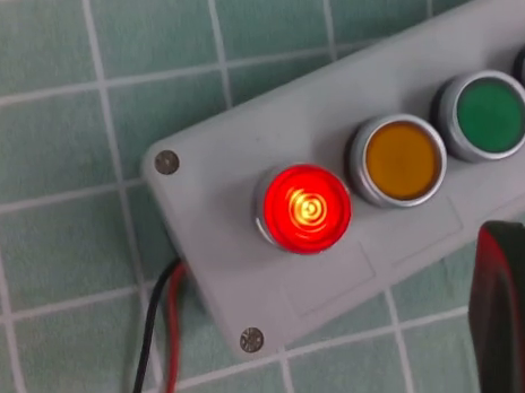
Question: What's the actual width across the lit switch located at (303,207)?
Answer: About 2.5 cm.

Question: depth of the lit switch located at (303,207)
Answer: About 18.4 cm.

